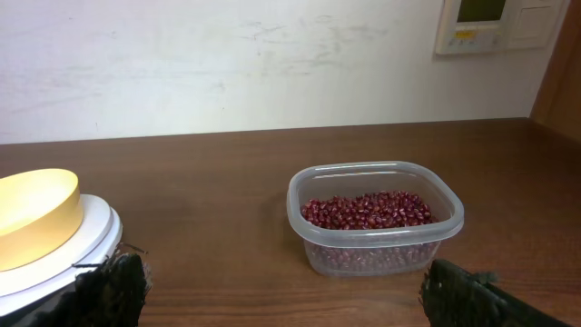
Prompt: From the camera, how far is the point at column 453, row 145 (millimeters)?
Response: 535 millimeters

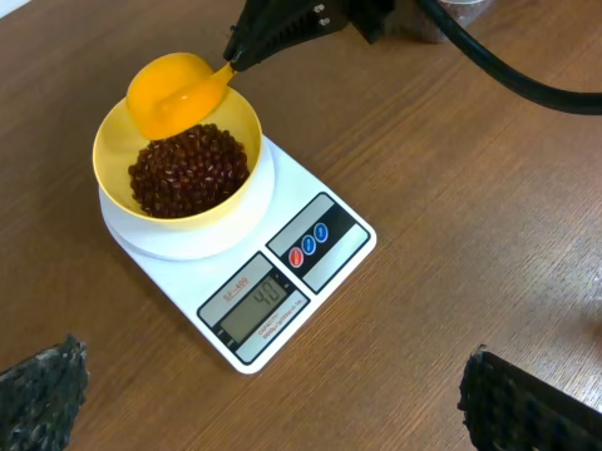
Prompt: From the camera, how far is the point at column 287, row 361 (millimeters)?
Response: 307 millimeters

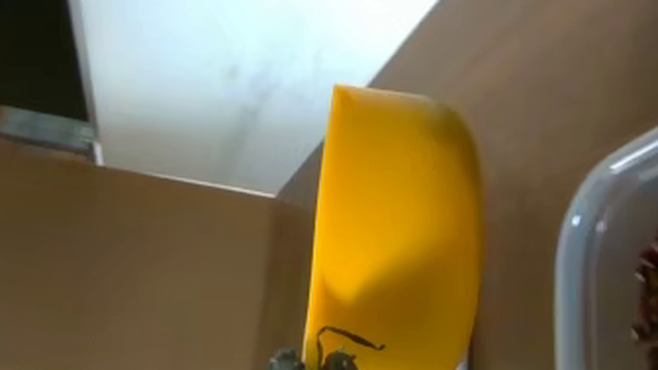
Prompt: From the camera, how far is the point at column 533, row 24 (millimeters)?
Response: 439 millimeters

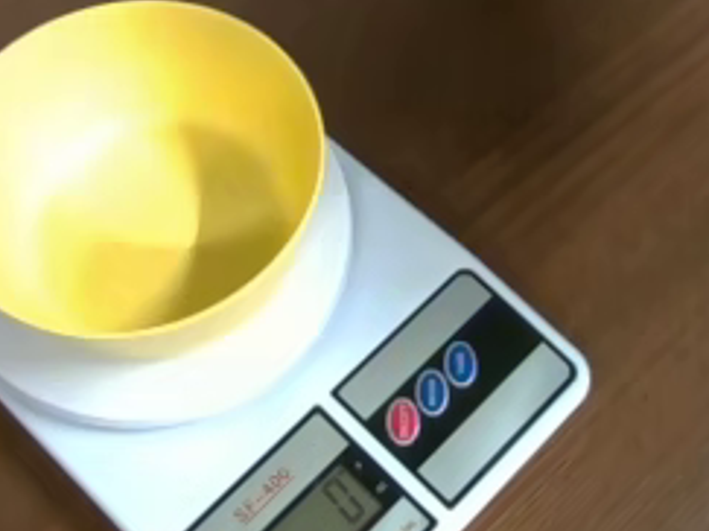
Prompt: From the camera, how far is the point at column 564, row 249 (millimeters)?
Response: 368 millimeters

